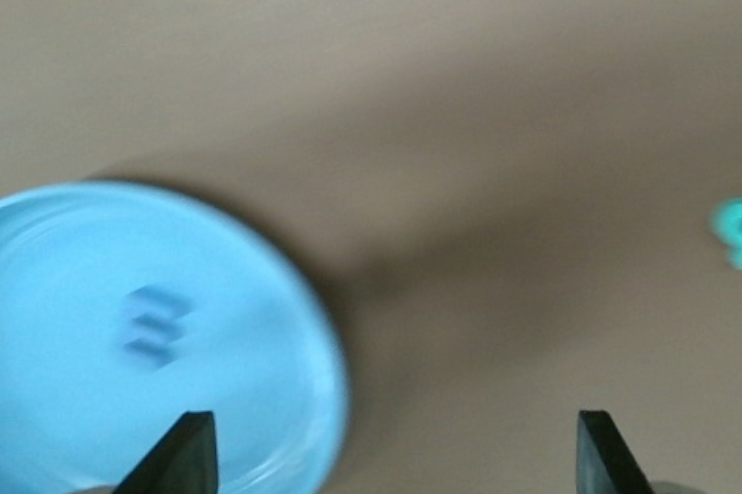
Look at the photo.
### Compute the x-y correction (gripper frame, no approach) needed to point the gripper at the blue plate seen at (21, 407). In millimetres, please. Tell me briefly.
You'd move 190 mm left and 52 mm down.

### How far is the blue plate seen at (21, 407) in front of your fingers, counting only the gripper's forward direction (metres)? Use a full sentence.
The fingertips would draw level with the blue plate seen at (21, 407) after a forward move of 0.12 m.

